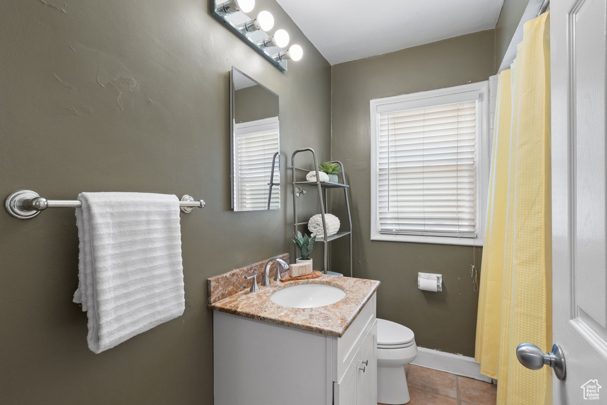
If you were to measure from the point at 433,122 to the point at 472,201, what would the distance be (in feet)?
2.05

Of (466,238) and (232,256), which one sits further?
(466,238)

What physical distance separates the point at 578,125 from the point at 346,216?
6.21 feet

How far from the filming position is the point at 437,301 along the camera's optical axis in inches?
82.9

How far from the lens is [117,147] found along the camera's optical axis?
86 cm

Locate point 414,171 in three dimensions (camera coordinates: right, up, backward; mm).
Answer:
(829, 231, -2178)

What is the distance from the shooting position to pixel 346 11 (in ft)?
5.78

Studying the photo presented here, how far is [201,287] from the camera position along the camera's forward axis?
1147mm

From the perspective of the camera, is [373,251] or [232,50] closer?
[232,50]

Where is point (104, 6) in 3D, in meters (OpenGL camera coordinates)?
(-0.57, 0.56, -0.83)

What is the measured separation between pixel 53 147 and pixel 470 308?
237 cm

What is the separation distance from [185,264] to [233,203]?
336 mm

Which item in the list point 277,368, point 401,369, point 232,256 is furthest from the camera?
point 401,369

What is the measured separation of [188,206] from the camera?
3.36 ft

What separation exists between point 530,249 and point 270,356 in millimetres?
1097

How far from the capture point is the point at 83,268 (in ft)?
2.36

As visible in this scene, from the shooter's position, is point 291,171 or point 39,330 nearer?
point 39,330

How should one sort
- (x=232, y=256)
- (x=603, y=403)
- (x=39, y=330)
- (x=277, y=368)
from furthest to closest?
(x=232, y=256)
(x=277, y=368)
(x=39, y=330)
(x=603, y=403)

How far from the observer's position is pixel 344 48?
7.12 ft

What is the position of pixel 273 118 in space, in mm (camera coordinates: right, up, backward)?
(-164, 461, -1591)

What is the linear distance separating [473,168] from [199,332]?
77.1 inches

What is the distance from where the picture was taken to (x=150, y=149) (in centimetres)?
96

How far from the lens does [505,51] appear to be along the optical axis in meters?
1.69
